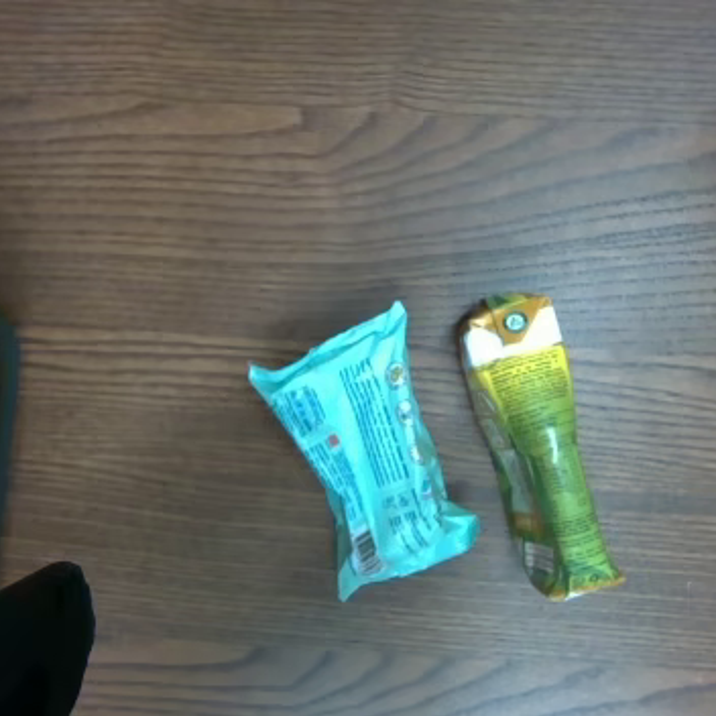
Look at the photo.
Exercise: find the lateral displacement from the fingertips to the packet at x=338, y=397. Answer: left by 4.2 centimeters
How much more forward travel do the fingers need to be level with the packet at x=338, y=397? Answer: approximately 20.7 centimeters
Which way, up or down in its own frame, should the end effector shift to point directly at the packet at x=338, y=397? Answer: down
